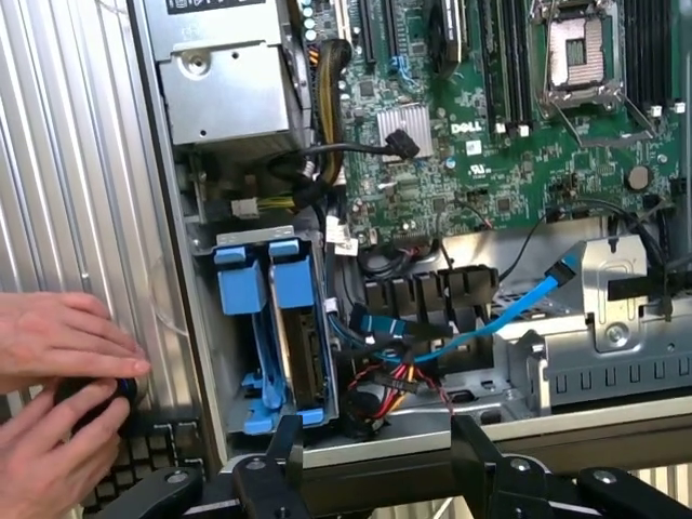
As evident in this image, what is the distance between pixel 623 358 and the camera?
0.321 metres

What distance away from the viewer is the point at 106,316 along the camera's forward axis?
389mm

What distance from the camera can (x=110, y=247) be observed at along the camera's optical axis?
15.93 inches

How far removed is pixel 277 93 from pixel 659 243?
0.393 metres

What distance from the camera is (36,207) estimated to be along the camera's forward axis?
1.306 feet

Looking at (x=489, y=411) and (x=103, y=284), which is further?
(x=103, y=284)

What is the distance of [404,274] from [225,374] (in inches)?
7.47

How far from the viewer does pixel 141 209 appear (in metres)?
0.401

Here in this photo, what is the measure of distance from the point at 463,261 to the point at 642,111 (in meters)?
0.199

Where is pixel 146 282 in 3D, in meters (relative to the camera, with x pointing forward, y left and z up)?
(0.410, 0.192, -0.018)

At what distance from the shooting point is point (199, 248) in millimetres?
248

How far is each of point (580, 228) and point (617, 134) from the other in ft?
0.291

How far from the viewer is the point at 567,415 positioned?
25.3 centimetres

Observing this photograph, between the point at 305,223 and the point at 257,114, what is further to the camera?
the point at 305,223

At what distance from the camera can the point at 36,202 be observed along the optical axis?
398 mm

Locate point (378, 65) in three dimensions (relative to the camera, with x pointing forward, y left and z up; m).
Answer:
(0.365, -0.029, 0.172)

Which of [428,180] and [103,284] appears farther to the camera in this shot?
[103,284]

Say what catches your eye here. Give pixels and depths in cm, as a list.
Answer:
- disk [300, 337]: 25.8 cm
